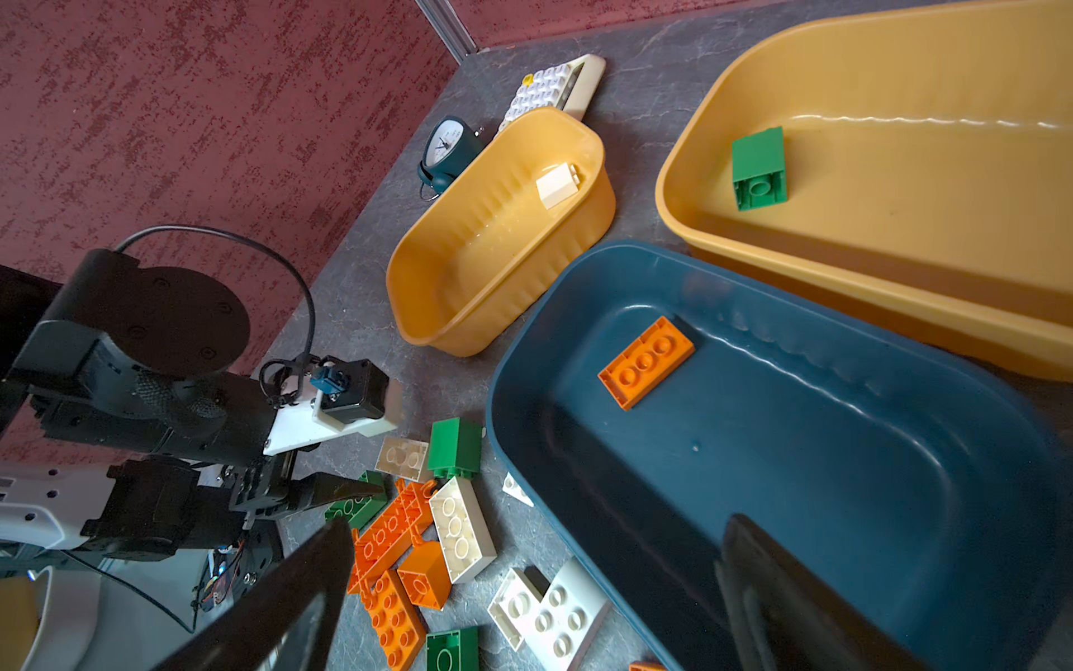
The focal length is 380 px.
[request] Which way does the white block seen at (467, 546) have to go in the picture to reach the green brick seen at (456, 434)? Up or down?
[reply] Up
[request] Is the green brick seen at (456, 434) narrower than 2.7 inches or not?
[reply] Yep
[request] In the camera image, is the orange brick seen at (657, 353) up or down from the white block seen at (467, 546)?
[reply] Up
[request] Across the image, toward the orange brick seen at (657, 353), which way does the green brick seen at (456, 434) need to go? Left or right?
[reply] Right
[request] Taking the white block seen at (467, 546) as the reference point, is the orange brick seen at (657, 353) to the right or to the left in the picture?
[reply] Right
